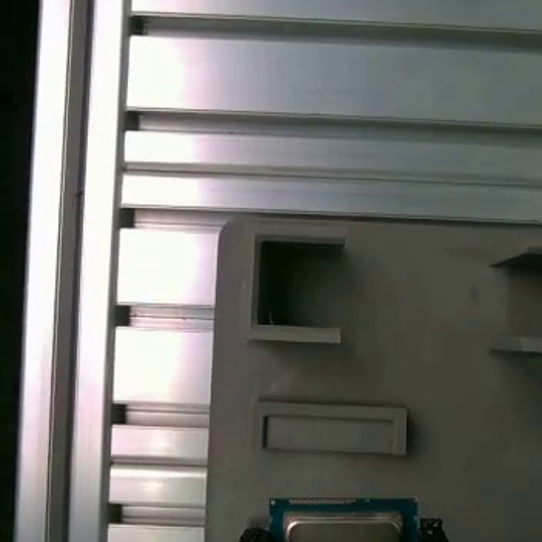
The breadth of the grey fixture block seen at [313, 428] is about 1.8 cm.
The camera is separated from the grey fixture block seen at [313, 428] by 23.0 cm.
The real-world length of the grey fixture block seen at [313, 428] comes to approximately 5.6 cm.
